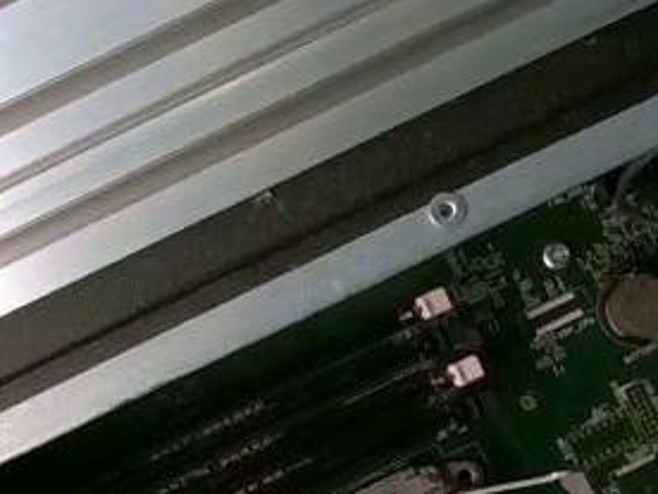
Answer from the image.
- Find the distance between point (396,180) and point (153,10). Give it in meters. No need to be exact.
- 0.20 meters.
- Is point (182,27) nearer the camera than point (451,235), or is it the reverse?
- Point (451,235).
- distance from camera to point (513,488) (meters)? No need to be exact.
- 0.27 meters.
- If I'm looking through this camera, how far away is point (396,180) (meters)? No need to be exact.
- 0.13 meters.
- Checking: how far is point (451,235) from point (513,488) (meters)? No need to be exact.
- 0.16 meters.
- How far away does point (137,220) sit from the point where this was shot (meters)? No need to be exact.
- 0.30 meters.
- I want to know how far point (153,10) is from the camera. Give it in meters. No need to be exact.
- 0.31 meters.
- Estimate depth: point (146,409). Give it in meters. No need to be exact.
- 0.28 meters.
